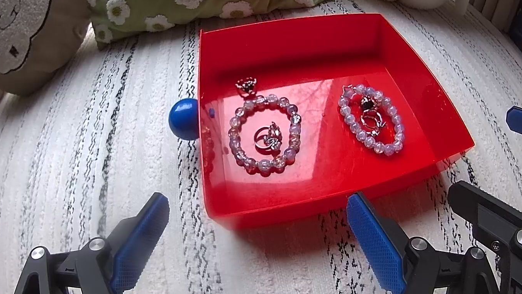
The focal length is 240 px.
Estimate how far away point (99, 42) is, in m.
0.333
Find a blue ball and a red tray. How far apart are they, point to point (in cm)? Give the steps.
Blue ball: pixel (183, 114), depth ≈ 17.8 cm
Red tray: pixel (304, 60), depth ≈ 25.5 cm
Difference in the image plane ≈ 12.8 cm
Depth difference = 25.5 - 17.8 = 7.7 cm
Straight-line distance = √(difference in the image plane² + depth difference²) = √(12.8² + 7.7²) = 14.9 cm
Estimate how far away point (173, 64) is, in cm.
28.4
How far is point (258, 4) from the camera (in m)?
0.302
